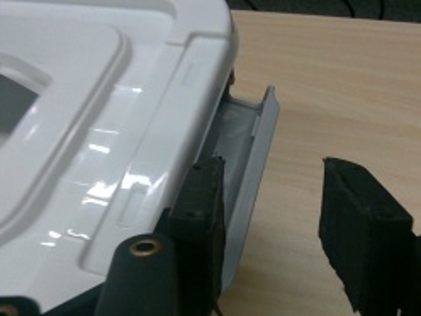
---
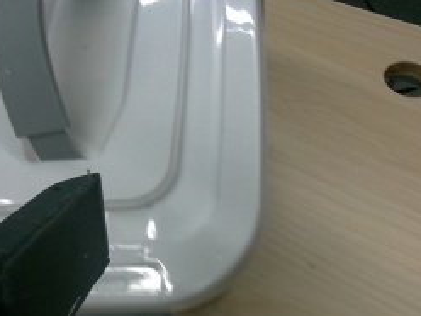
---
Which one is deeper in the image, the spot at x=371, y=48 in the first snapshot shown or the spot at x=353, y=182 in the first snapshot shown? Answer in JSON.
{"result": "spot at x=371, y=48 in the first snapshot shown"}
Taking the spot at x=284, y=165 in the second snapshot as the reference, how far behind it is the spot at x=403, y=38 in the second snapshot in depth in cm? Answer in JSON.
{"result_cm": 6.9}
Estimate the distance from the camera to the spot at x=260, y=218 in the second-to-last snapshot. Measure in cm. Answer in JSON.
{"result_cm": 23.7}
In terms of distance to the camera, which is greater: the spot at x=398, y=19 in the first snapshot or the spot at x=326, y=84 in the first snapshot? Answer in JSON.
{"result": "spot at x=398, y=19 in the first snapshot"}
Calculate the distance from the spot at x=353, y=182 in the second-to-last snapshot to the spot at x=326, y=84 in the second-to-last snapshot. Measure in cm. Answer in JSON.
{"result_cm": 22.8}
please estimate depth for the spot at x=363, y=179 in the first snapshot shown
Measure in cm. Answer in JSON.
{"result_cm": 8.5}
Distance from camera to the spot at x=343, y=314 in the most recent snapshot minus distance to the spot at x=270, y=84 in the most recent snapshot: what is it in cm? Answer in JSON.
{"result_cm": -12.7}
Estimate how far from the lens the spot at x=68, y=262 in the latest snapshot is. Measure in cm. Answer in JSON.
{"result_cm": 7.3}
